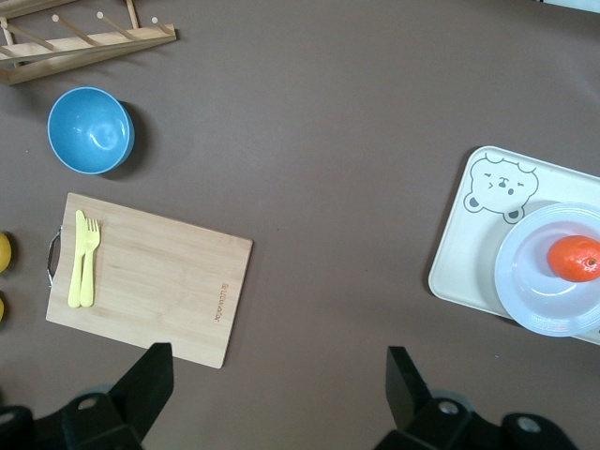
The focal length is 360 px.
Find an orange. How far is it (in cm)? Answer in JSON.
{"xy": [574, 258], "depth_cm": 54.7}
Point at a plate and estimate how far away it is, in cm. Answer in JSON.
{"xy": [524, 281], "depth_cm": 61.3}
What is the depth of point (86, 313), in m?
0.65
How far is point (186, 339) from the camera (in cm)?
64.2
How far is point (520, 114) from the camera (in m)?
0.59
